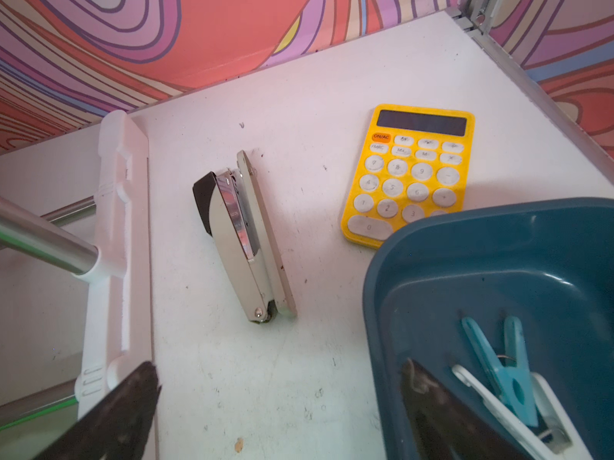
Question: When the yellow calculator at (408, 186) is moved to the blue bin at (556, 262), is the motion up or down in the image?
(a) up (b) down
Answer: (b) down

Question: Is the blue bin at (556, 262) to be moved right or left in the image to line up with the gripper, which stays still?
(a) right (b) left
Answer: (b) left

Question: How should the gripper move laterally to back off from the stapler at (231, 208): to the right or to the left?
(a) right (b) left
Answer: (a) right

Question: State which side of the image the yellow calculator at (408, 186) should be moved toward to align with the gripper.
(a) right (b) left
Answer: (b) left

